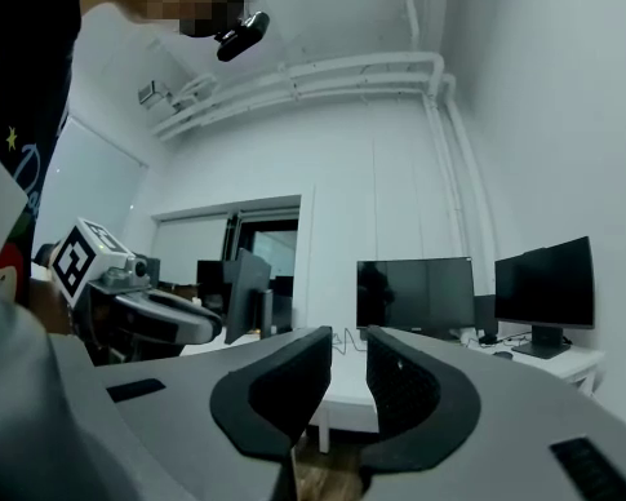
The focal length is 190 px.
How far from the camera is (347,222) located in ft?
4.423

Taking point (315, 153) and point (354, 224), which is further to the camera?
point (315, 153)

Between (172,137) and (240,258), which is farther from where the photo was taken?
(172,137)

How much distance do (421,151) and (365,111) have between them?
0.694 metres

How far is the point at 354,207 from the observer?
135.7cm

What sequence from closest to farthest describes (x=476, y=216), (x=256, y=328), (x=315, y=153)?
(x=256, y=328) → (x=476, y=216) → (x=315, y=153)

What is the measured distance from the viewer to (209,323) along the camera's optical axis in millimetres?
173

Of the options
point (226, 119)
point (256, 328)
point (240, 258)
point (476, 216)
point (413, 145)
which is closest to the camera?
point (240, 258)

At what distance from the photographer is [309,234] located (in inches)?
55.60

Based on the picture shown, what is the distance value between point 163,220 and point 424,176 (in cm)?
302.7

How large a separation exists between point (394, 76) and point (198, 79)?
224.8 centimetres

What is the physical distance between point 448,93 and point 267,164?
72.35 inches

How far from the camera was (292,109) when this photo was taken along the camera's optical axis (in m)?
1.839

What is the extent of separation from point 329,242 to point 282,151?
1.024 metres

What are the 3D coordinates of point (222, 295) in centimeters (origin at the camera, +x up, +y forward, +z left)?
(-30.5, 129.0, 61.4)

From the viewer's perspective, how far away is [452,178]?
1.081 meters

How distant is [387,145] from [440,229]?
2.654 feet

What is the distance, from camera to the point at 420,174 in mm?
1240

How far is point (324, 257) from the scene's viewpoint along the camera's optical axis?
1.350 meters

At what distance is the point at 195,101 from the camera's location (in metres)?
1.846

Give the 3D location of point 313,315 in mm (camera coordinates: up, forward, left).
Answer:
(-437, 1293, 6)

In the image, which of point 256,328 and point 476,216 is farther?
point 476,216

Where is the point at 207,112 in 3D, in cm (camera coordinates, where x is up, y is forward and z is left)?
(159.5, 191.7, 132.5)
